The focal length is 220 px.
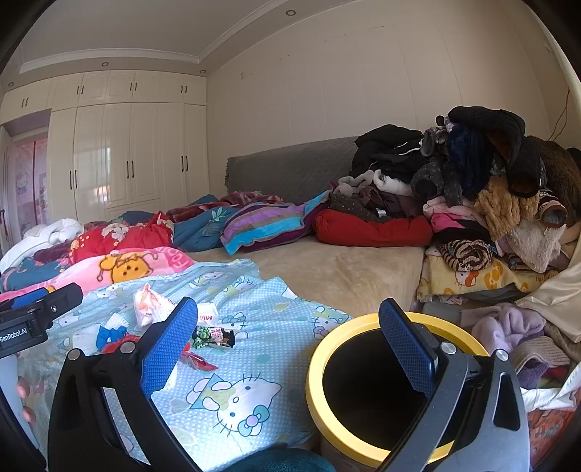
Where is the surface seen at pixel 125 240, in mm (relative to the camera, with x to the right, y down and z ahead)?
(-687, 10, 758)

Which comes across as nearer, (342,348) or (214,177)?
(342,348)

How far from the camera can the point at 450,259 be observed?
2.141 ft

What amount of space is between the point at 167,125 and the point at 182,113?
30.7 centimetres

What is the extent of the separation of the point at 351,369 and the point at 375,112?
177.3 cm

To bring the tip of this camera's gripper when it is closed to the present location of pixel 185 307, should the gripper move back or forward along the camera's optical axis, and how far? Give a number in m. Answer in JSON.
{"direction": "back", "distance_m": 0.029}

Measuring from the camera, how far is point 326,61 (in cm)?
156.1

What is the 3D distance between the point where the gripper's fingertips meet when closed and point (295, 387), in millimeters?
216

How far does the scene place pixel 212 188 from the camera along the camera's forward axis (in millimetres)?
3064

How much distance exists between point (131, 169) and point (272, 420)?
2.952 metres

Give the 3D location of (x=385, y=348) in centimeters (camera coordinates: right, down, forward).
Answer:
(16.3, 18.6, 31.9)

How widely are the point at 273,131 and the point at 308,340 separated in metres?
2.210

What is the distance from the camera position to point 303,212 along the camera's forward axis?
3.439 feet

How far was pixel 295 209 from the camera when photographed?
1059mm

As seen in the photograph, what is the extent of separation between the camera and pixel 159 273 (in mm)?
641

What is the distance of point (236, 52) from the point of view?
83.18 inches

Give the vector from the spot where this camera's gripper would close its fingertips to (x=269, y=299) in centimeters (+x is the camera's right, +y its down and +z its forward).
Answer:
(-4.2, 9.6, 34.1)

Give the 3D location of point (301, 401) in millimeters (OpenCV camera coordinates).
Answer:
(18, 225, 248)

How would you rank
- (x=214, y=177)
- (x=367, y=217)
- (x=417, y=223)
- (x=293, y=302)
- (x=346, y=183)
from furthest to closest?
(x=214, y=177)
(x=346, y=183)
(x=367, y=217)
(x=417, y=223)
(x=293, y=302)

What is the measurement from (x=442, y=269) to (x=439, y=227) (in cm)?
17.4

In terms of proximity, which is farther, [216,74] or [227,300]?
[216,74]

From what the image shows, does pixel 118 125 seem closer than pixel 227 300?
No

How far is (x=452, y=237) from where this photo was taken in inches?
26.70

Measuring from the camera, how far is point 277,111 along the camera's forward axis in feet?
6.686

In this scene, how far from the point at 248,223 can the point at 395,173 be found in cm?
68.8

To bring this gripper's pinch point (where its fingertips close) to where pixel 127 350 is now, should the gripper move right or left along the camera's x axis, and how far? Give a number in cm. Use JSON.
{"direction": "left", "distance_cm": 6.5}

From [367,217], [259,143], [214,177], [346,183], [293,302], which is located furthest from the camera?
[214,177]
